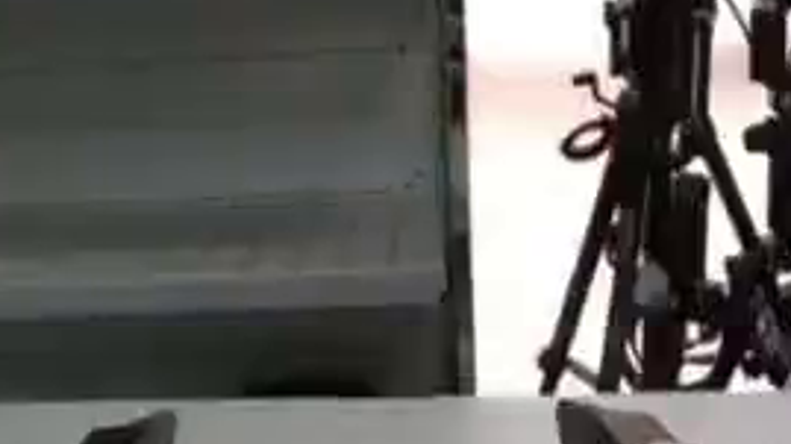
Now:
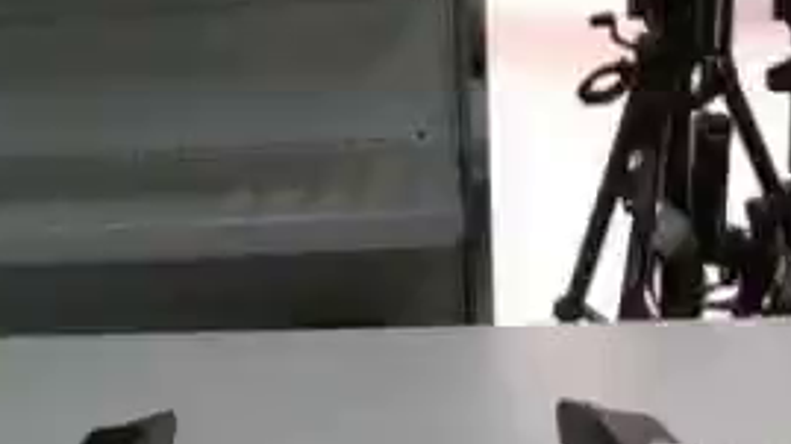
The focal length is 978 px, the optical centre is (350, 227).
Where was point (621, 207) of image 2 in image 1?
[604, 260]
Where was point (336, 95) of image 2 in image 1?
[324, 149]
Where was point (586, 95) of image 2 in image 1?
[569, 151]
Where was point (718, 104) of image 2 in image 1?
[697, 164]
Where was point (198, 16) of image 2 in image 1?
[188, 70]
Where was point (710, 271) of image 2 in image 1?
[690, 328]
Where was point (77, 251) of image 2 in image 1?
[65, 303]
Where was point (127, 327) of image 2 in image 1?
[114, 377]
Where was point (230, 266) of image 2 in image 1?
[217, 317]
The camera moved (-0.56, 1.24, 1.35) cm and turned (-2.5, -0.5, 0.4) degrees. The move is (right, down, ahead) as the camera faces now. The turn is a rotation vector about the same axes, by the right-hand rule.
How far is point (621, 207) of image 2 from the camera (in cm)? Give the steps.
Same point in image 1: (604, 260)
Lens distortion: small
Corrected for the turn = (604, 260) rotated by (2.5, 0.5, -0.4) degrees = (613, 216)
Disparity in y = 216 - 207 = 9 px, too small to triangulate
Estimated depth ≈ 134.5 cm
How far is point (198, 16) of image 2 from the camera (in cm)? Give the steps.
Same point in image 1: (188, 70)
Lens distortion: small
Corrected for the turn = (188, 70) rotated by (2.5, 0.5, -0.4) degrees = (194, 27)
Disparity in y = 27 - 16 = 11 px
Pixels from centre = 27 - 227 = -200 px
Depth = (focal length × move down - pixels from centre × move ahead) / disparity = (978 × 1.24 - (-200) × 1.35) / 11 = (1212.72 - (-270)) / 11 = 1482.72 / 11 = 134.8 cm
